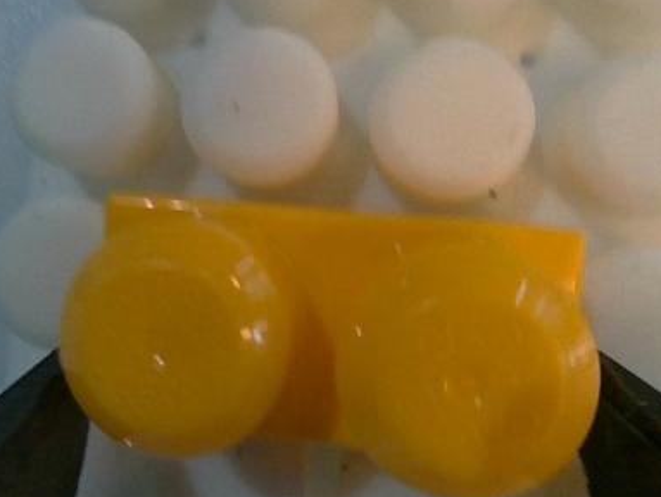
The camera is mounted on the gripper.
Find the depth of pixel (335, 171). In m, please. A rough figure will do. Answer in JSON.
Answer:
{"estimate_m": 0.11}
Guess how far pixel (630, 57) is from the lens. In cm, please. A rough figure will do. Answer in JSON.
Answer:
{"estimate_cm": 11}
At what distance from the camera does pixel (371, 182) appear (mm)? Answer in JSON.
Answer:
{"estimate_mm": 113}
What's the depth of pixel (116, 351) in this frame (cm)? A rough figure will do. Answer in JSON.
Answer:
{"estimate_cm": 8}
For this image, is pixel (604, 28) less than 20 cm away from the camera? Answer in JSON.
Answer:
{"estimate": true}
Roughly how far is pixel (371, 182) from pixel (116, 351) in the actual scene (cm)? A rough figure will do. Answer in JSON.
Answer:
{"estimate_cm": 5}
